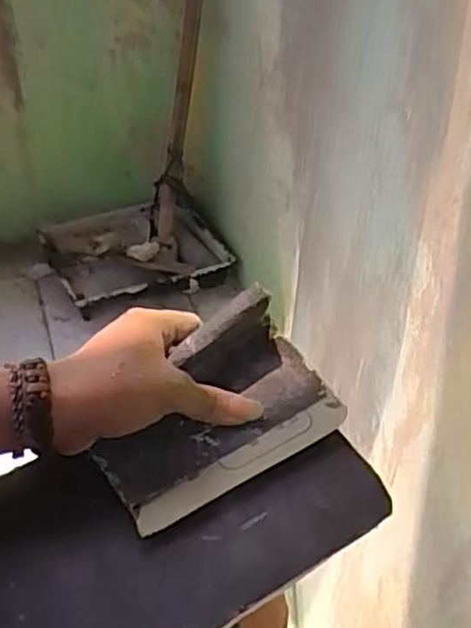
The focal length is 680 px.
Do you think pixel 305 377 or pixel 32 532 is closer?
pixel 32 532

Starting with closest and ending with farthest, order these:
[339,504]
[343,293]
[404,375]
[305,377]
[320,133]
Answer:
[339,504] < [305,377] < [404,375] < [343,293] < [320,133]

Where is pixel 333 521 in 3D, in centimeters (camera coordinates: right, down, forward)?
(5.5, 11.5, 37.0)

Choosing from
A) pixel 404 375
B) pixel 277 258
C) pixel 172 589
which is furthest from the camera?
pixel 277 258

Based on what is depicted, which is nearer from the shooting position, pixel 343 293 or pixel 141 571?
pixel 141 571

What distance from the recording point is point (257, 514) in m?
0.368

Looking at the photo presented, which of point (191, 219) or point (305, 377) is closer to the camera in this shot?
point (305, 377)

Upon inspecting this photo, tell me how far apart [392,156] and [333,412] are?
34.0 centimetres

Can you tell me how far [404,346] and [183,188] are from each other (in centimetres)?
99.7

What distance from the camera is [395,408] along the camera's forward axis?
57.1cm

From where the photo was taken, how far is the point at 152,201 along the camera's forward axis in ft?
5.070

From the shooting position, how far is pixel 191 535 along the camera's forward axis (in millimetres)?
356

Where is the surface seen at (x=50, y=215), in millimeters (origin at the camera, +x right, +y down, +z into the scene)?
(-419, -221, 1546)

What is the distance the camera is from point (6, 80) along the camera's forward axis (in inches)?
53.67

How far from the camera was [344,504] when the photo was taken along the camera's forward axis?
0.376 m

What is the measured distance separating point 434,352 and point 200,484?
214mm

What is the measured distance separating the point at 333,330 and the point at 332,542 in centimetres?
50.0

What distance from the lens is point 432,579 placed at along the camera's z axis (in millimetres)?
448

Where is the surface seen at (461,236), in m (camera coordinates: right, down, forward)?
(0.152, -0.052, 0.460)

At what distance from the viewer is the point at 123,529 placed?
354 mm

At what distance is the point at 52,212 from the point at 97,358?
4.105 feet

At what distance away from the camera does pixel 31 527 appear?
350 mm

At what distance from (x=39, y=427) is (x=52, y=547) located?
2.53 inches
